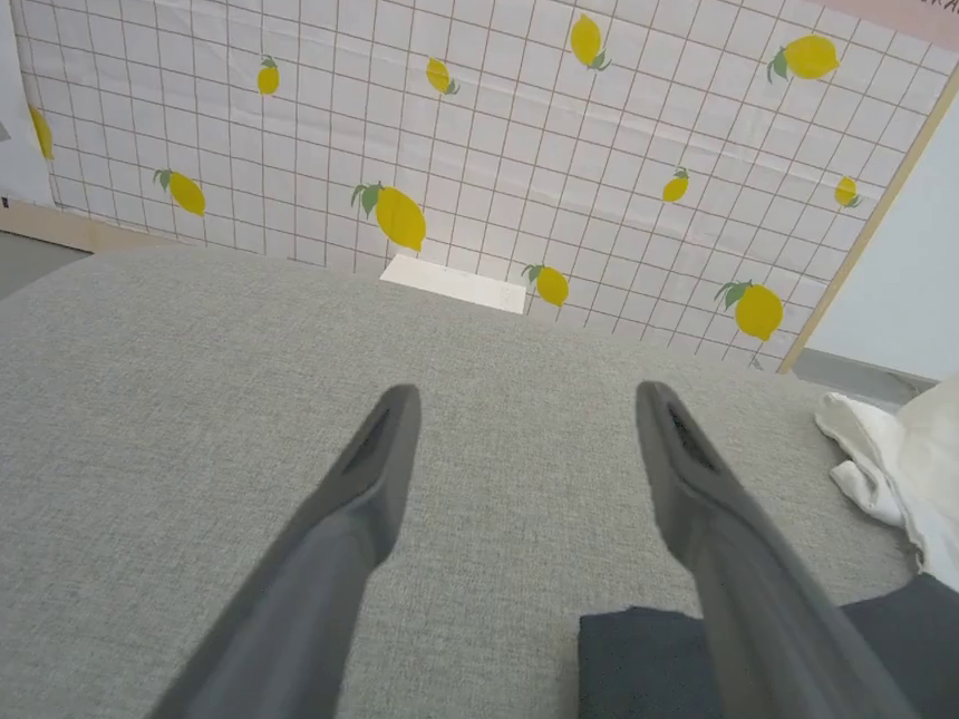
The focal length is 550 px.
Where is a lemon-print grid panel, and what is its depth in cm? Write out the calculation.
Pixel: (464, 116)
Opposite edges: (50, 177), (907, 177)
Size in the image = 907 - 50 = 857 px
Actual size ~ 132.7 cm
Distance from the camera = focal length * actual size / size in the image = 550 * 132.7 / 857 = 85.2 cm
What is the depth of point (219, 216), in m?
0.898
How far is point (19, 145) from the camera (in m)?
0.852
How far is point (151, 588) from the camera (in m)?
0.177
